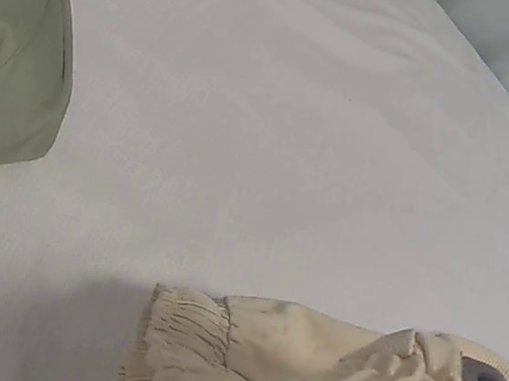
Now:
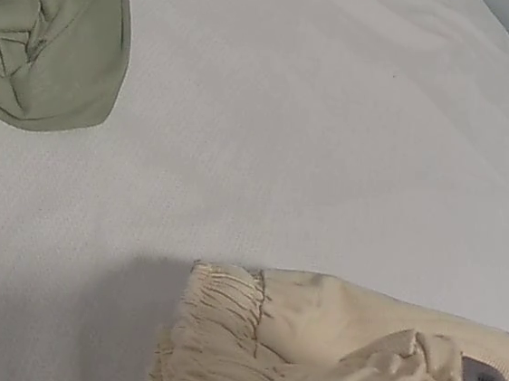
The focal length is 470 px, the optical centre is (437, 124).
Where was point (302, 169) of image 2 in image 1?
[250, 197]
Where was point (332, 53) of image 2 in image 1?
[286, 78]
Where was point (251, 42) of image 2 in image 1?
[200, 69]
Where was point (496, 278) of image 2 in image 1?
[455, 300]
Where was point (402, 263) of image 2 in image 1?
[354, 289]
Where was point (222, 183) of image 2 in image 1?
[166, 213]
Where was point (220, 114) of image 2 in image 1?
[166, 144]
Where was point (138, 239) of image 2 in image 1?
[79, 271]
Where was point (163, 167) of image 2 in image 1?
[106, 199]
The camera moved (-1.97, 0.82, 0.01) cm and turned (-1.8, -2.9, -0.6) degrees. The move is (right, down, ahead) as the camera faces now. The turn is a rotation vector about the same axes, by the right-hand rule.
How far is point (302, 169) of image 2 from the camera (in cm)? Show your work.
In image 1: (250, 197)
Lens distortion: too large to triangulate
Estimated depth ≈ 30.5 cm
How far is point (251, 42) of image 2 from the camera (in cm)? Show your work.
In image 1: (200, 69)
Lens distortion: too large to triangulate
Estimated depth ≈ 32.2 cm
